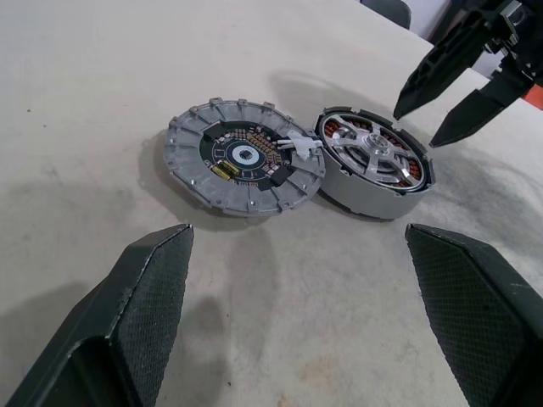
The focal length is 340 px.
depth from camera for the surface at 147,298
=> Looks like 0.069 meters.
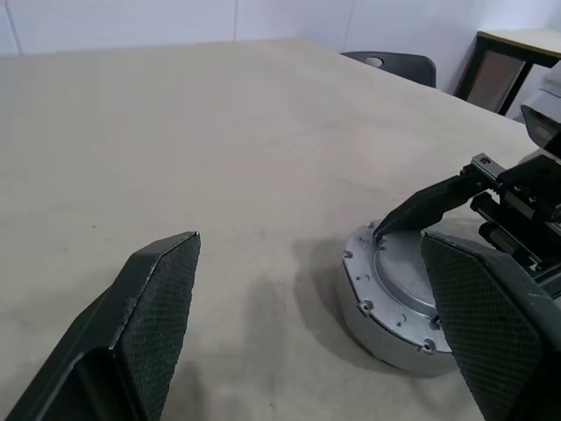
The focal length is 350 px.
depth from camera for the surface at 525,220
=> Looks like 0.194 meters.
